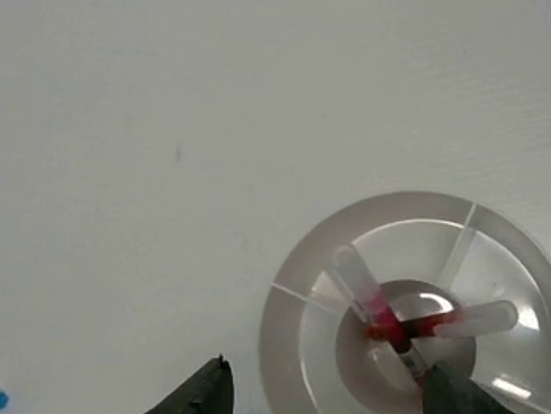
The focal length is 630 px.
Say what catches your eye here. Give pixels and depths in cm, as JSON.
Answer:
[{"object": "white tub", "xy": [521, 275], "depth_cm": 27.6}]

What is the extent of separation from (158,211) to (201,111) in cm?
7.3

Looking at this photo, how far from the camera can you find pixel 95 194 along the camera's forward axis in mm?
452

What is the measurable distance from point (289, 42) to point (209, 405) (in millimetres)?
345

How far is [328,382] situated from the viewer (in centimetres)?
29.7

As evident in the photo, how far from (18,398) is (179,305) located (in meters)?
0.136

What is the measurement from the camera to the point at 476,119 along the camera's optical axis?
1.254ft

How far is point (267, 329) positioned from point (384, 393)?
0.068m

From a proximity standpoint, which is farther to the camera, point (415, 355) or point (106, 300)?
point (106, 300)

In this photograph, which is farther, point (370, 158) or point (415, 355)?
point (370, 158)

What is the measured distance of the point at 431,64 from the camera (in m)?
0.397

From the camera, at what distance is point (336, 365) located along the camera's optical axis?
26.3 cm

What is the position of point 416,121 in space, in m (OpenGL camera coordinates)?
(0.088, 0.053, -0.393)

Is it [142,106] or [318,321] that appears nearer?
[318,321]

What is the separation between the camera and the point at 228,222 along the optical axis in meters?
0.419

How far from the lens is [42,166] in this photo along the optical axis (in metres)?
0.470

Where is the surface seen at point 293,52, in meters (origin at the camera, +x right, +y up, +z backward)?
(0.012, 0.100, -0.427)

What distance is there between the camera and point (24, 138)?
47.8 cm
